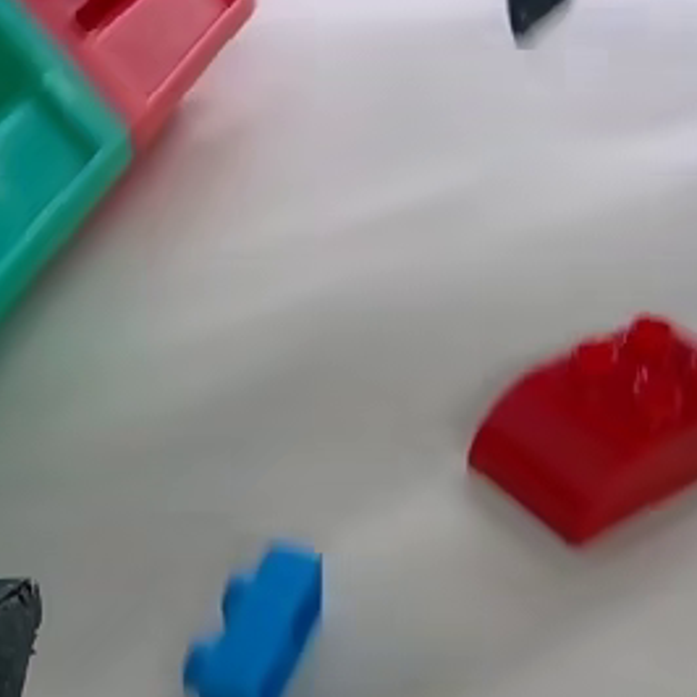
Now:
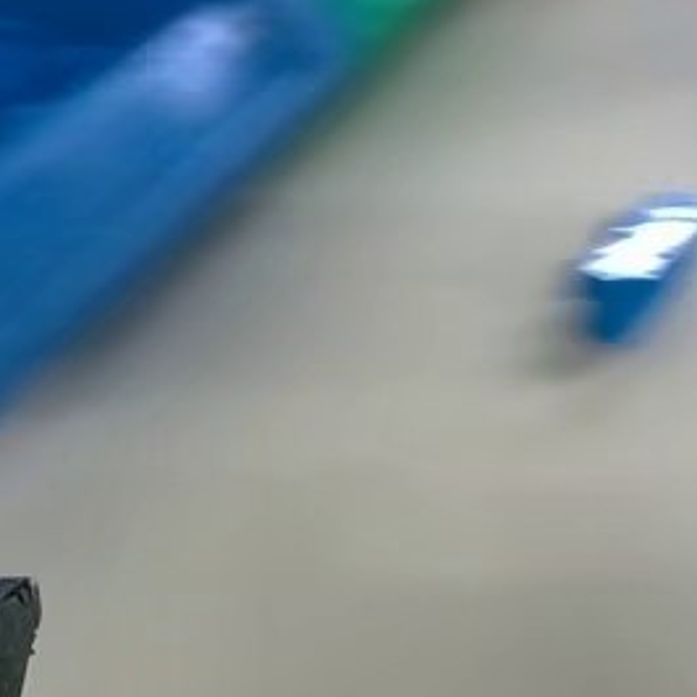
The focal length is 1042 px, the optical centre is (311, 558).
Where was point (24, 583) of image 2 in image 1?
on the gripper
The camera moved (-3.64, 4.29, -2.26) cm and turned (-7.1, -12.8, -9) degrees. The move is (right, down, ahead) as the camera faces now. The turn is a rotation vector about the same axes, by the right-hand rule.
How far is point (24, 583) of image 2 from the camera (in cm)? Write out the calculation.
Match in image 1: it moves with the camera, so can't triangulate
Estimated depth: about 9.9 cm
